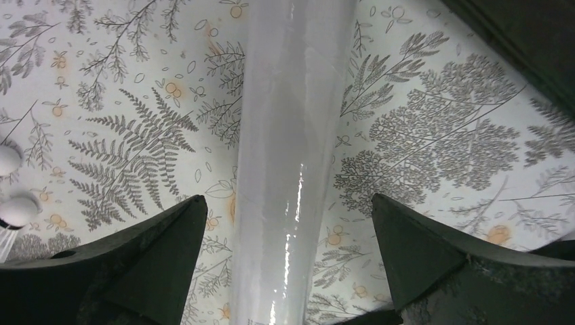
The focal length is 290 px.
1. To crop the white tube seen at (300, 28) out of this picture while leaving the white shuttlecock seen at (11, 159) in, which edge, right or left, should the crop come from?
Right.
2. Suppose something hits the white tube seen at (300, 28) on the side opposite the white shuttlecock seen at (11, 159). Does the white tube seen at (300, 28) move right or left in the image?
Left.
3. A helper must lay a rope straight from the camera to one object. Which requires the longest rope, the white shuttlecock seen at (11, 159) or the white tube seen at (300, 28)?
The white shuttlecock.
